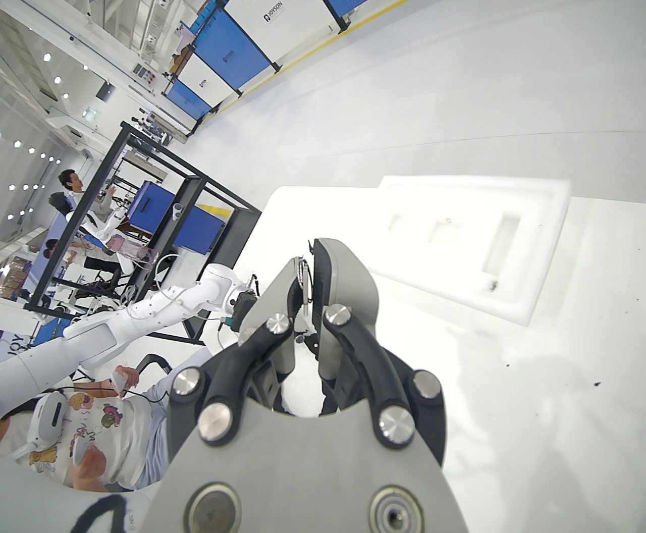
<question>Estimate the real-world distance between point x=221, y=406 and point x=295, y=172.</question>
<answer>2.064 m</answer>
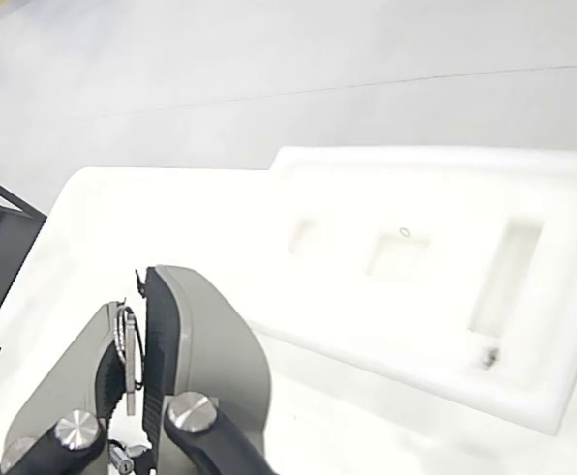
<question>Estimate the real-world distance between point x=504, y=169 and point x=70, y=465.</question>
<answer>0.427 m</answer>
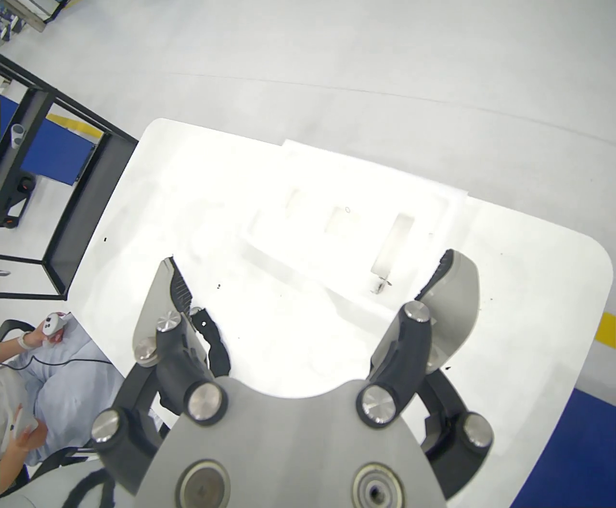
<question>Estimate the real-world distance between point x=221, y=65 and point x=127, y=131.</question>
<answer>0.886 m</answer>
